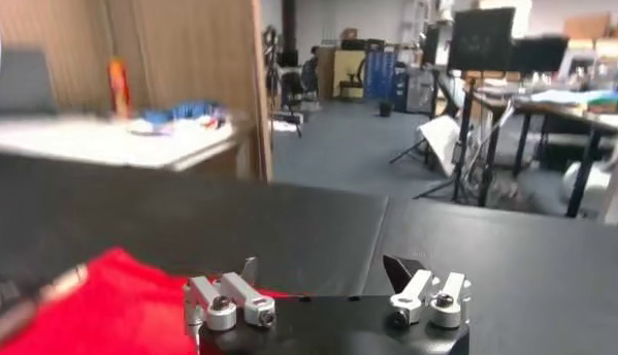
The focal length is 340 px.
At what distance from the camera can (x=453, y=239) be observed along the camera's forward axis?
42.7 cm

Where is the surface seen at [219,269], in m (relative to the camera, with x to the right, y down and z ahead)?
(-0.087, 0.089, 0.326)

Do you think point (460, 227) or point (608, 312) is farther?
point (460, 227)

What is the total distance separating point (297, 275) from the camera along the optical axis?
332mm

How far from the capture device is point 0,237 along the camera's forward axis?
32.8 centimetres

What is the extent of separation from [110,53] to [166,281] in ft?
4.95

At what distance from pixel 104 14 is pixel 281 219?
57.52 inches

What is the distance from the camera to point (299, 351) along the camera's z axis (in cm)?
12.8

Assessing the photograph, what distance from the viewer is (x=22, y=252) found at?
1.028 ft

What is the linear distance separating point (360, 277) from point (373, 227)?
10.9 cm

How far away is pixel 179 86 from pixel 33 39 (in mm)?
511

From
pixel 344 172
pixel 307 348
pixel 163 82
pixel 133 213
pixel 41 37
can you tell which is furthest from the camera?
pixel 344 172

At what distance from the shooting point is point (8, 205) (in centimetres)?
38.4

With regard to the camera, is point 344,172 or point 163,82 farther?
point 344,172

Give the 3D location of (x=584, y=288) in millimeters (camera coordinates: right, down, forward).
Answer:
(294, 118, 360)

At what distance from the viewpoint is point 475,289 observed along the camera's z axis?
13.35 inches

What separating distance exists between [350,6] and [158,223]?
6.18m

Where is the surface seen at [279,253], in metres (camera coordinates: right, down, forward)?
(-0.032, 0.081, 0.362)

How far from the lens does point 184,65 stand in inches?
57.15

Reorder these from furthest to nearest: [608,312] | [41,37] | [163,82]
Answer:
1. [163,82]
2. [41,37]
3. [608,312]

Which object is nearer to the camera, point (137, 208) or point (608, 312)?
point (608, 312)

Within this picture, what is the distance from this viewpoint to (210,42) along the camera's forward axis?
1411mm

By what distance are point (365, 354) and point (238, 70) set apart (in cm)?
145.0
